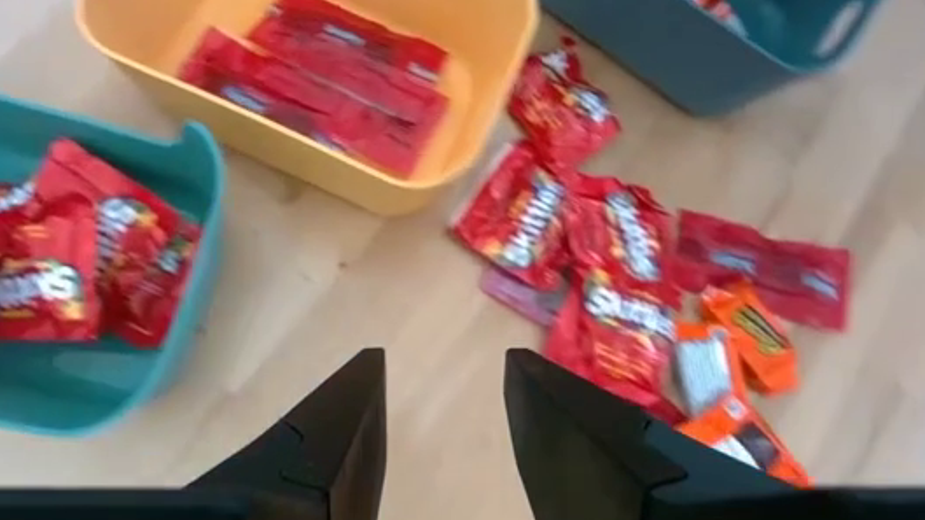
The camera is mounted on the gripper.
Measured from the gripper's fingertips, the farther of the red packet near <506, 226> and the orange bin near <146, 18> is the orange bin.
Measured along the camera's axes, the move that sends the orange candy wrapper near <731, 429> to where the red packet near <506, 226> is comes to 113 millimeters to the left, 110 millimeters up and 33 millimeters forward.
